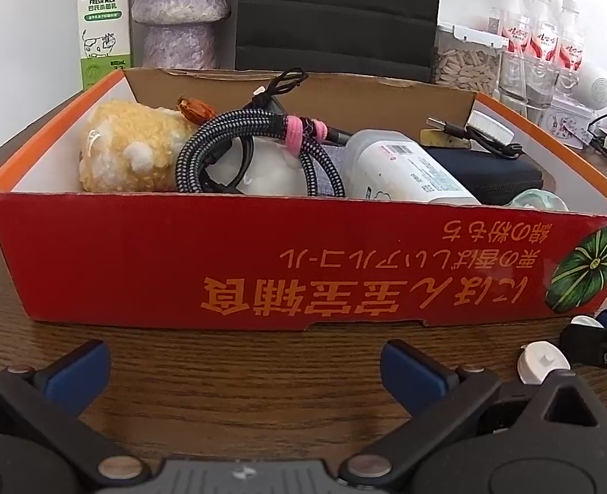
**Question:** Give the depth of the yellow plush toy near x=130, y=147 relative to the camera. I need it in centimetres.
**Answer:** Maybe 17.9 centimetres.

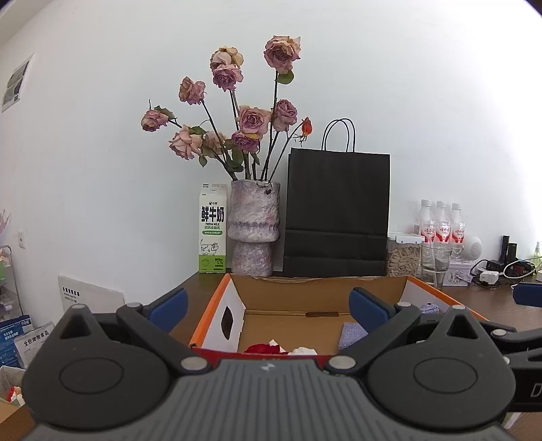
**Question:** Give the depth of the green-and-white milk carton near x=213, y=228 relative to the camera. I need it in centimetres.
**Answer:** Maybe 64.8 centimetres.

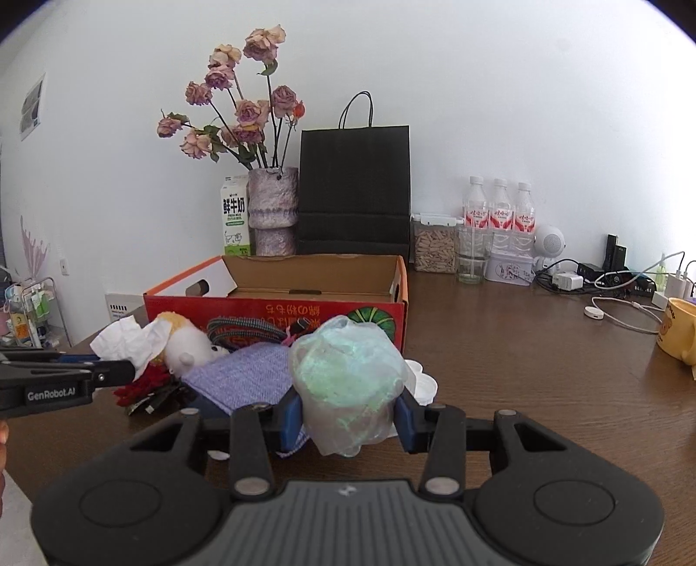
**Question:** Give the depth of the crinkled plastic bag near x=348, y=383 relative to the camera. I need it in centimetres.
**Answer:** Maybe 12.0 centimetres.

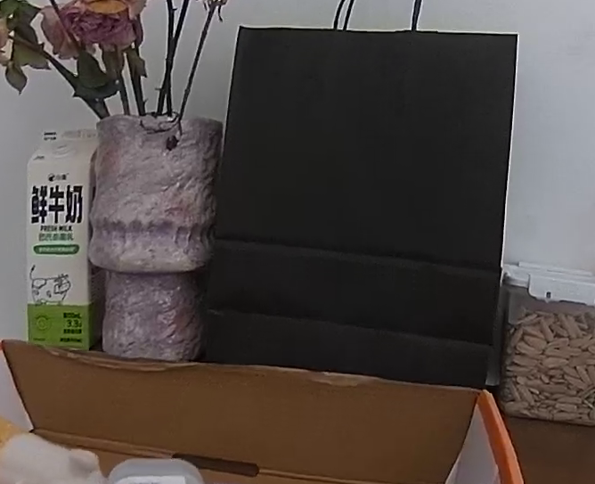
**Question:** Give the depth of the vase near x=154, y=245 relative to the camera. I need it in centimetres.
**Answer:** Maybe 61.8 centimetres.

